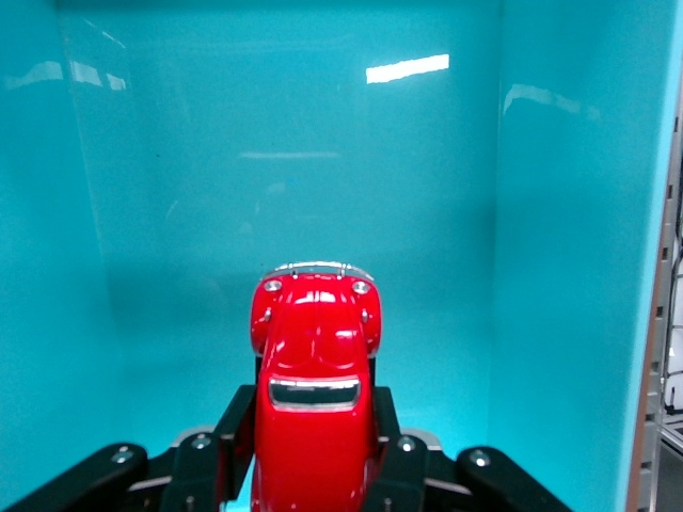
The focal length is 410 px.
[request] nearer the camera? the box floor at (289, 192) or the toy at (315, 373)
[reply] toy
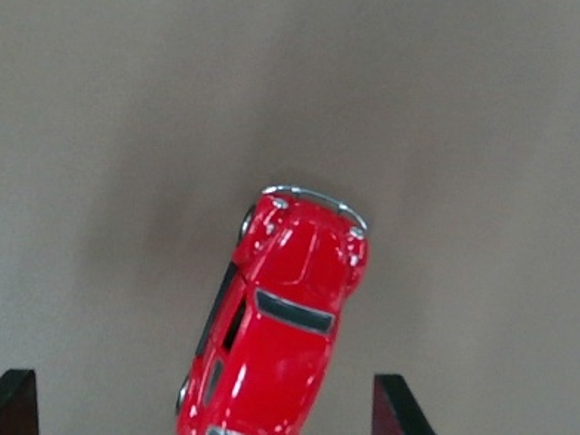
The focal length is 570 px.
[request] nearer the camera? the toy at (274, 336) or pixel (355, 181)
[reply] toy at (274, 336)
